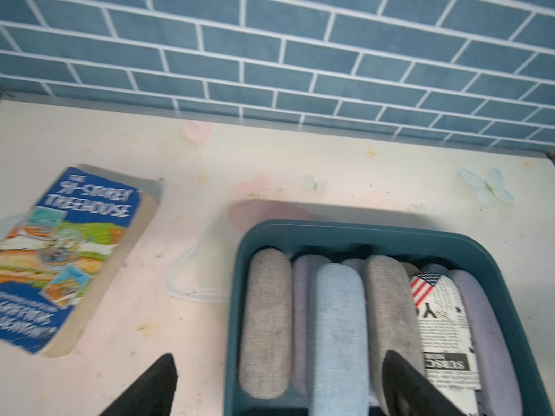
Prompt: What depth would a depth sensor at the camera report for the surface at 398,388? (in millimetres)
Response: 74 mm

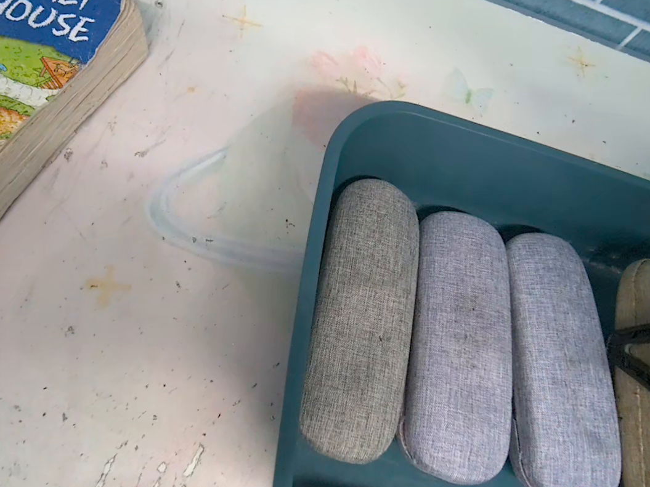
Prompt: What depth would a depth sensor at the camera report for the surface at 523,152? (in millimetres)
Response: 257 mm

